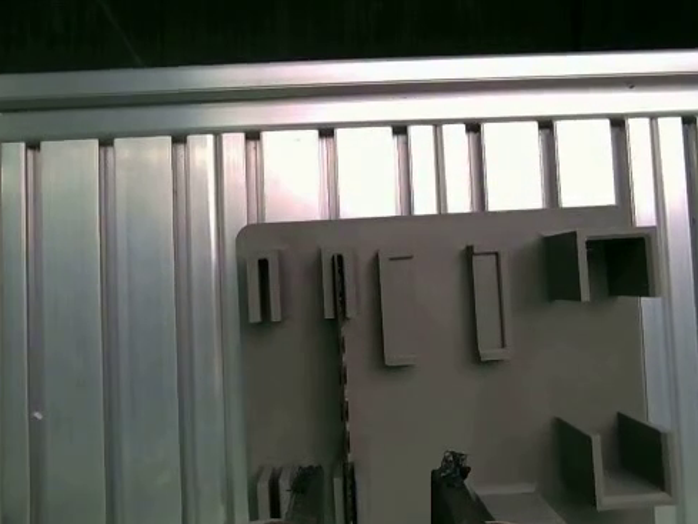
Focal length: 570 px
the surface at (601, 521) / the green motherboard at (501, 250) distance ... No green motherboard visible.
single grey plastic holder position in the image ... (453, 396)
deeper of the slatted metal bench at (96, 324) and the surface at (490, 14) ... The surface at (490, 14).
